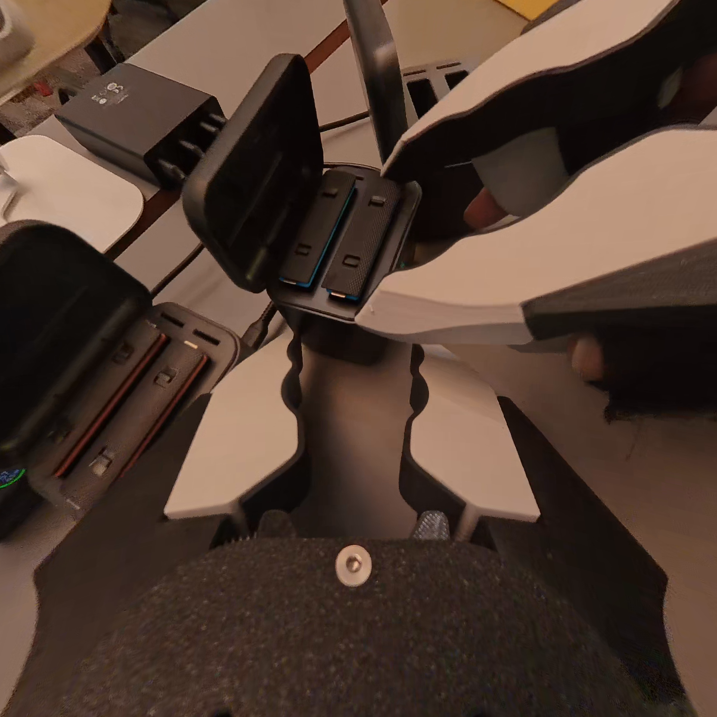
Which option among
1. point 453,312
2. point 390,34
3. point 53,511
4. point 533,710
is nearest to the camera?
point 533,710

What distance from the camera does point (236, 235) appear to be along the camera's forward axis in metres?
0.094

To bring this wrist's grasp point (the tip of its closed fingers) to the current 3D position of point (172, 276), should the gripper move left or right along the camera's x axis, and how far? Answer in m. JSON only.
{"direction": "left", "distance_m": 0.104}

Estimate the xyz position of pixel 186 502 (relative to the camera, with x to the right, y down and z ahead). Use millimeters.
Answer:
(-35, 29, 61)

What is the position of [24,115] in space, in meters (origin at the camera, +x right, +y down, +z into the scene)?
(-1.703, -1.235, 1.531)

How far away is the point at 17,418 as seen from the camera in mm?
103

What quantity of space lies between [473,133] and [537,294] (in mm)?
72

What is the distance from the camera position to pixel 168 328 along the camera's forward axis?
116mm

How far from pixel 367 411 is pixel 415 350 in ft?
0.149

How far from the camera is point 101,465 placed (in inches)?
3.70

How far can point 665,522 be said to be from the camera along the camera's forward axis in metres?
0.121

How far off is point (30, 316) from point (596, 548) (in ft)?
0.528

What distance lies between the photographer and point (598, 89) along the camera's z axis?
7.9 centimetres

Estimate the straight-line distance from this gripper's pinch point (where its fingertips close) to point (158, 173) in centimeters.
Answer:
18.5

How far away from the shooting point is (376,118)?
0.122m

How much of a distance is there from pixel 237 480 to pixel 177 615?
2.5cm

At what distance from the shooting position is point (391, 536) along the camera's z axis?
0.423 feet

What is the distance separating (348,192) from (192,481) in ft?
0.377

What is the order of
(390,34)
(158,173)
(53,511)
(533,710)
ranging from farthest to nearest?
(158,173) → (53,511) → (390,34) → (533,710)

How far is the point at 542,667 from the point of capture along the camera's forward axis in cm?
4.0

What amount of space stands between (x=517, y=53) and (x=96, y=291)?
0.156 metres

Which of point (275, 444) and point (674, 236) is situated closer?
point (674, 236)

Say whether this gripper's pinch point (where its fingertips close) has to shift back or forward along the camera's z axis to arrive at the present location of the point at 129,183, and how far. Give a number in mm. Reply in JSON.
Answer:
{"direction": "forward", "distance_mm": 72}

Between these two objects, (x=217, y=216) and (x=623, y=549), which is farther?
(x=217, y=216)

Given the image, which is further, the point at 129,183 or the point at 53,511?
the point at 129,183

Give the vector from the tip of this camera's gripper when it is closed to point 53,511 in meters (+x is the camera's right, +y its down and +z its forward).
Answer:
(-0.145, 0.082, 0.000)

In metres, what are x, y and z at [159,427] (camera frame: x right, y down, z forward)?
(-0.066, 0.023, 0.100)
